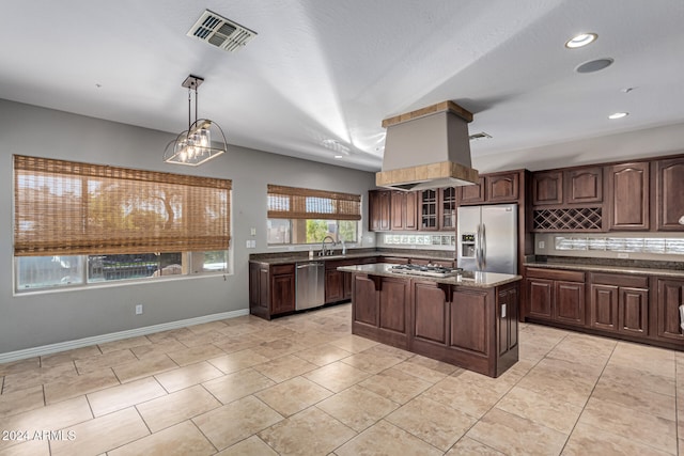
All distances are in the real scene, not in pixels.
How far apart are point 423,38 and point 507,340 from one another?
2947 millimetres

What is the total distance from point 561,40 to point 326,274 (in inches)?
181

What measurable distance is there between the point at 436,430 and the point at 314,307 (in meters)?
3.64

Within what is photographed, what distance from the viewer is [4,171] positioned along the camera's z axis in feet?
11.7

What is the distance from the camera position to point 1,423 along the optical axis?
2.47 metres

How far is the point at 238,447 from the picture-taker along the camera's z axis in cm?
221

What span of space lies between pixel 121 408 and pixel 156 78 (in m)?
2.83

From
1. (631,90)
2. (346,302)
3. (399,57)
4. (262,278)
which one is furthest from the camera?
(346,302)

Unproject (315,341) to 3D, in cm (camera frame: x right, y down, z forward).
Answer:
(-33, 145, 429)

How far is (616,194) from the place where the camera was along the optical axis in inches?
180

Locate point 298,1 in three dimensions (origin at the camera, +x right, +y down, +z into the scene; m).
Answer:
(-0.26, -1.36, 2.01)

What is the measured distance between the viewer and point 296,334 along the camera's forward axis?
4.54 metres

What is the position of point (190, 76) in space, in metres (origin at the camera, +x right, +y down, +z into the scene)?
(-1.34, -1.35, 2.98)

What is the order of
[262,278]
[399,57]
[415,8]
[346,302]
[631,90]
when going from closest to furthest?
[415,8], [399,57], [631,90], [262,278], [346,302]

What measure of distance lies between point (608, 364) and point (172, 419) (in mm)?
4252

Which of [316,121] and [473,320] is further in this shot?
[316,121]

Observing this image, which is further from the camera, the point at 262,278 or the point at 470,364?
the point at 262,278

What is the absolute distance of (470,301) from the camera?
3.45 m

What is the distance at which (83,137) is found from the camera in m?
4.04

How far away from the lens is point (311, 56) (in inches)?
104

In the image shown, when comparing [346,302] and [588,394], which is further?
[346,302]

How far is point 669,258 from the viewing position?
441 centimetres

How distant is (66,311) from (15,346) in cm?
53
